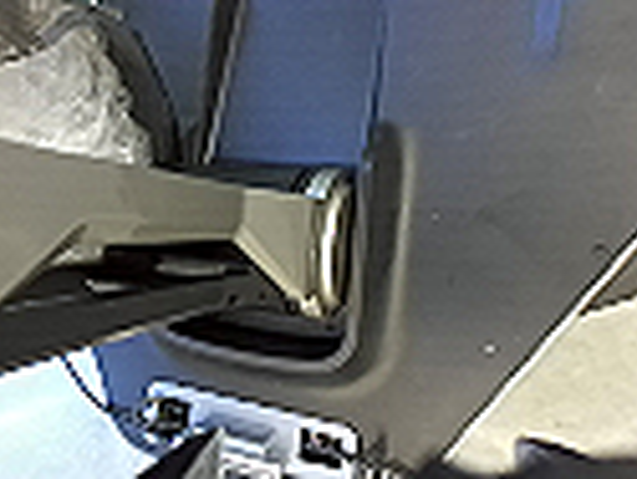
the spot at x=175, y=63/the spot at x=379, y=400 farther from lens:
the spot at x=175, y=63
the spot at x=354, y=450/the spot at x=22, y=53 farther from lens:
the spot at x=354, y=450
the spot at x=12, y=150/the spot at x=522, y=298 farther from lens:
the spot at x=522, y=298
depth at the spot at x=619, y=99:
35 centimeters
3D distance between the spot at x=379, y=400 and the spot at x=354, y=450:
5 centimeters
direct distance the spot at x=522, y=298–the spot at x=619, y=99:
17 centimeters
